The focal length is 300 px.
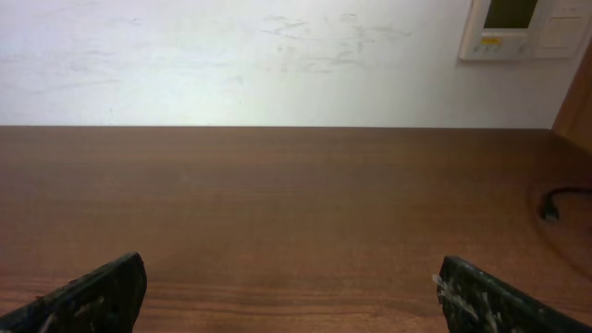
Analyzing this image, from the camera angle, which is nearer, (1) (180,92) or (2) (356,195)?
(2) (356,195)

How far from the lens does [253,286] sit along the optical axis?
0.289 metres

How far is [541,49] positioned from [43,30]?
35.80 inches

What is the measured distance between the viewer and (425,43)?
0.551 meters

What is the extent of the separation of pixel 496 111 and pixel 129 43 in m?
0.736

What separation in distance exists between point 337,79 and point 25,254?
0.527 m

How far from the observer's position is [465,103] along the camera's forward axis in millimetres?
611

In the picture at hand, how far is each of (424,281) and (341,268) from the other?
81 millimetres

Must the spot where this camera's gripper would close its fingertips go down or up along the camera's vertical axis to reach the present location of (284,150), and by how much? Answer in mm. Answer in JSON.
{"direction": "up", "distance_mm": 61}

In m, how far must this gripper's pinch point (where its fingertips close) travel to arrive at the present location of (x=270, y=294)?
0.207

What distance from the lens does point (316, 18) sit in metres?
0.528

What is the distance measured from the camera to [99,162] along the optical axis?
1.615ft

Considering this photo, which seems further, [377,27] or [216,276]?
[377,27]

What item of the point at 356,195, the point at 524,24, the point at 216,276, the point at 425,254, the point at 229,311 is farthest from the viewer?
the point at 524,24

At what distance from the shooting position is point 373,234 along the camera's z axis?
35.3 centimetres

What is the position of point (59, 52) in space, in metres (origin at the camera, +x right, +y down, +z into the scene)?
(-0.431, -0.208, 0.548)

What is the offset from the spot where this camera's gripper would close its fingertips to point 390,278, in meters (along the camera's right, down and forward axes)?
(0.097, 0.079, 0.203)

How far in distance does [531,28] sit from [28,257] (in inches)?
32.15

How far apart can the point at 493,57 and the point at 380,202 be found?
1.285 ft

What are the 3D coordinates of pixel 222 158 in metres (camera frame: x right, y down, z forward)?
(-0.119, -0.011, 0.506)

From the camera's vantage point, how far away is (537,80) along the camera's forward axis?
590 millimetres

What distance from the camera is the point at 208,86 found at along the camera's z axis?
0.585m

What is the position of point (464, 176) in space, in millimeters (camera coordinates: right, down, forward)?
(268, 17, 467)

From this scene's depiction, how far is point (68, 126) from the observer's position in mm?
619

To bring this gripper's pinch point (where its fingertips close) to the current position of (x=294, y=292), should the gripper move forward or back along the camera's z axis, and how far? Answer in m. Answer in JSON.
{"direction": "forward", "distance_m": 0.188}

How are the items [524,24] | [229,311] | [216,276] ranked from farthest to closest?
[524,24], [216,276], [229,311]
